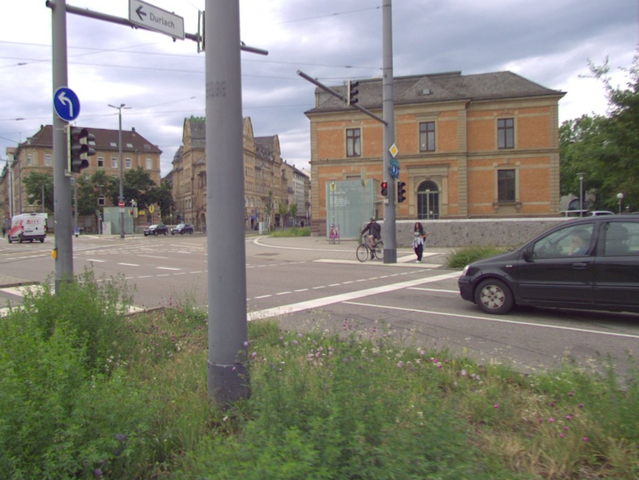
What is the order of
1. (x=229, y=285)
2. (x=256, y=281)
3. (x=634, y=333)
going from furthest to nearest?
1. (x=256, y=281)
2. (x=229, y=285)
3. (x=634, y=333)

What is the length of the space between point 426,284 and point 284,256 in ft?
45.6

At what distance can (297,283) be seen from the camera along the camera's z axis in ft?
41.9

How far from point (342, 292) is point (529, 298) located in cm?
416

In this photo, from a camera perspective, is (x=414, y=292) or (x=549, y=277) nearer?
(x=549, y=277)

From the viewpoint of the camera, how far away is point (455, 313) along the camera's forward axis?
318 inches

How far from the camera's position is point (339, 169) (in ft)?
148

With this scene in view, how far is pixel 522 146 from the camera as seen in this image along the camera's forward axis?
42.7 m

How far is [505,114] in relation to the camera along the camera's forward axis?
4288 centimetres

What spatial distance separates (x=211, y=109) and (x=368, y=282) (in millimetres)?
9962

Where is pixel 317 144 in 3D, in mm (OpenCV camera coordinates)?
(-246, -8241, 45230)

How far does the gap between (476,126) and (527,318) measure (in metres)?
38.2

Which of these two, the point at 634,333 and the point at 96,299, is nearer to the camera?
the point at 634,333

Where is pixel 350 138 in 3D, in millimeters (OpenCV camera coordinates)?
(2703, -8663, 45026)

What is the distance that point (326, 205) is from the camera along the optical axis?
120ft

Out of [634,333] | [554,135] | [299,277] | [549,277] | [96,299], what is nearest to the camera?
[634,333]

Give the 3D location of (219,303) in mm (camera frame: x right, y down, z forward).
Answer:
(-1831, 1130, 9098)

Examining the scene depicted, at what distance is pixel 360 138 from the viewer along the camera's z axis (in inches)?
1760

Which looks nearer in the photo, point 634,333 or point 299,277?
point 634,333

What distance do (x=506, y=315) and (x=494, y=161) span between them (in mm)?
37476

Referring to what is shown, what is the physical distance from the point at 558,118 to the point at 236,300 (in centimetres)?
3995

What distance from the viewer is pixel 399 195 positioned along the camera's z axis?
1715 inches

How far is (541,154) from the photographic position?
4248cm
